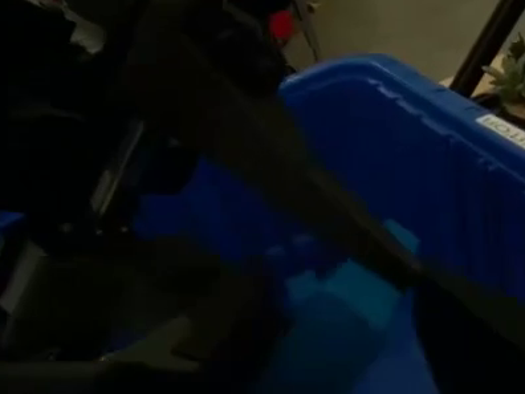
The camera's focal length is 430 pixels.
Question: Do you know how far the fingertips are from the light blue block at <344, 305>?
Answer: Estimated at 11 mm.

